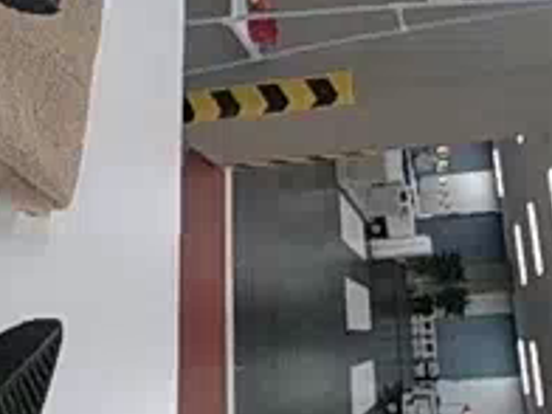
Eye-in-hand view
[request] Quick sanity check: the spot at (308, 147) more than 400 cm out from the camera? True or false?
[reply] False
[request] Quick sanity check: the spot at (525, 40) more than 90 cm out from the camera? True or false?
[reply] True
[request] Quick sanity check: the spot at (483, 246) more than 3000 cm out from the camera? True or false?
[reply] False
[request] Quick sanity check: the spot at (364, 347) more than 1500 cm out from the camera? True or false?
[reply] False
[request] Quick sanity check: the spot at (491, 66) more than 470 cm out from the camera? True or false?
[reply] False
